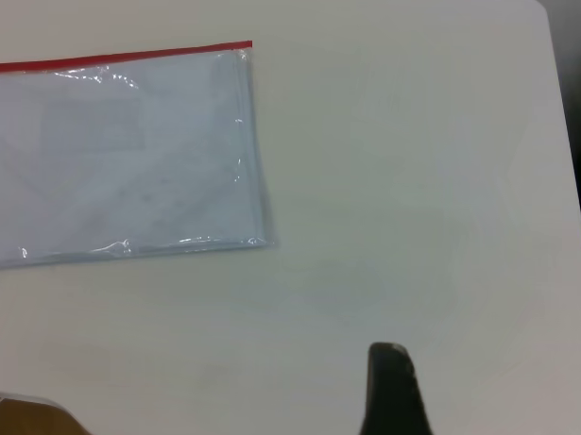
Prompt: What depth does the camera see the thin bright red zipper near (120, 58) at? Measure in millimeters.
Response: around 578 millimeters

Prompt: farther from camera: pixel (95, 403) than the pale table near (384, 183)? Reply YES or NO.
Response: NO

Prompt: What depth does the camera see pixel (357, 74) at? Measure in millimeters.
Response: around 594 millimeters

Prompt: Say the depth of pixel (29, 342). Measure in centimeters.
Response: around 43.4 centimeters

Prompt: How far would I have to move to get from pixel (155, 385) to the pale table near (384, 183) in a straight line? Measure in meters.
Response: around 0.265 meters

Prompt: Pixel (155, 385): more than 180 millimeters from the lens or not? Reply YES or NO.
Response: YES

